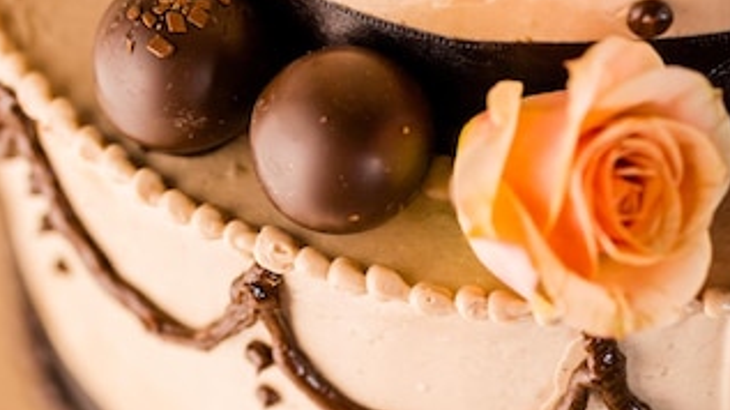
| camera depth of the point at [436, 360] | 0.470 meters |
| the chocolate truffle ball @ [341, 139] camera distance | 0.447 meters |
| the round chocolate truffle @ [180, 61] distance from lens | 0.460 meters |
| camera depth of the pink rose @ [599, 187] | 0.420 meters |
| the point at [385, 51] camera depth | 0.463 meters |
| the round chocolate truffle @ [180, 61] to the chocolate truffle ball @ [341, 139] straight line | 0.032 meters |
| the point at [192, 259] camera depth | 0.482 meters |
